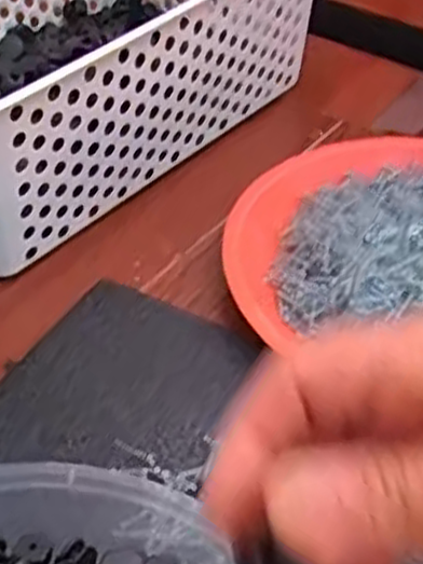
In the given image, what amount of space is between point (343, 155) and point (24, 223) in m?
0.18

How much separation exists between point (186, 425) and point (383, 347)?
0.545 feet

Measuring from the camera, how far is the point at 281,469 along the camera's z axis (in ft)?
0.67

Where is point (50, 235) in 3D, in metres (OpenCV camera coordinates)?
(-0.086, -0.025, 0.432)

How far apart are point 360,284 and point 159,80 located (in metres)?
0.15

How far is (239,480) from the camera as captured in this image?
0.21 metres

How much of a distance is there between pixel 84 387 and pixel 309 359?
18.2cm

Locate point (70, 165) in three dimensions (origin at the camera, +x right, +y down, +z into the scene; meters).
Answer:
(-0.071, -0.059, 0.410)

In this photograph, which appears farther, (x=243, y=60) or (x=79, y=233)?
(x=243, y=60)

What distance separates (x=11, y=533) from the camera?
308 millimetres

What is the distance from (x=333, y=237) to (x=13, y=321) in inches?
6.56

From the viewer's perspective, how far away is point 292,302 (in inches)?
15.65

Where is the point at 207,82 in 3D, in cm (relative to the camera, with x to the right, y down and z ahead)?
(-0.2, -11.4, 46.6)

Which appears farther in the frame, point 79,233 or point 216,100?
point 216,100

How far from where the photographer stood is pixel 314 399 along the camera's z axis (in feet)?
0.69

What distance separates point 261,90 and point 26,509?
0.31m

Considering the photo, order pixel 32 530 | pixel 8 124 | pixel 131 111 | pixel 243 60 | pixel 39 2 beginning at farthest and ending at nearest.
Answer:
1. pixel 39 2
2. pixel 243 60
3. pixel 131 111
4. pixel 8 124
5. pixel 32 530

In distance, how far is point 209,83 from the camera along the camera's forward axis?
1.537ft

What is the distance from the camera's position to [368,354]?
20.7 centimetres

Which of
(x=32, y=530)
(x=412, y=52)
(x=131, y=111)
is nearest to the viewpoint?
(x=32, y=530)

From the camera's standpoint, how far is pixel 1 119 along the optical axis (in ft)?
1.17

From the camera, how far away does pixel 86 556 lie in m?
0.30

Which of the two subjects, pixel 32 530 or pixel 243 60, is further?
pixel 243 60
